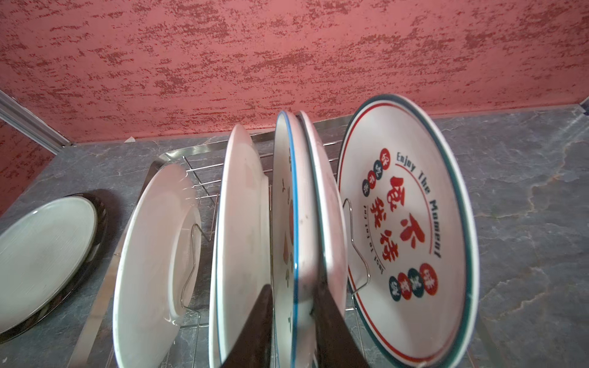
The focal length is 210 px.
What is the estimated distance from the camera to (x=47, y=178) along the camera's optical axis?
0.490 meters

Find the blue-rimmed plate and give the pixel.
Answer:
[287,197]

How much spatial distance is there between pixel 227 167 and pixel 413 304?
162 mm

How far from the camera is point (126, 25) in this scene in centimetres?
33.1

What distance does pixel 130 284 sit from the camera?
0.438ft

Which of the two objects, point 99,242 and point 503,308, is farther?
point 99,242

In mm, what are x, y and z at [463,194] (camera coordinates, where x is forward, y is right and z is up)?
(92, 77, -6)

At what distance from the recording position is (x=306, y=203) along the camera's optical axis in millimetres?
100

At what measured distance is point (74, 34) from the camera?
350 mm

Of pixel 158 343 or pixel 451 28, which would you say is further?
pixel 451 28

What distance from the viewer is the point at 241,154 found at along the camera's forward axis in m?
0.140

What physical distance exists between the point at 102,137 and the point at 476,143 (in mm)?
843

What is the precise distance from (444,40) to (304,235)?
38.0 cm

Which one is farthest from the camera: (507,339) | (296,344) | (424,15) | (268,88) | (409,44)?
(268,88)

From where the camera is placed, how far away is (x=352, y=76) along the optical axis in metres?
0.365

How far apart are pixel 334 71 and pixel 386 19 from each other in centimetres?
9.6

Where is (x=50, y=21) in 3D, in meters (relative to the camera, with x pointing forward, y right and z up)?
(0.338, -0.394, 0.240)

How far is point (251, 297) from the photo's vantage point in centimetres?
11.9
